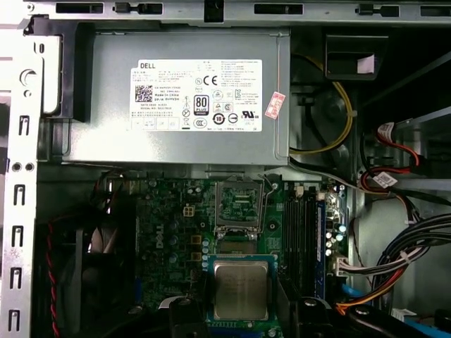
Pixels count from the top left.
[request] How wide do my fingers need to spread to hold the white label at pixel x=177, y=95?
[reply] 4.2 cm
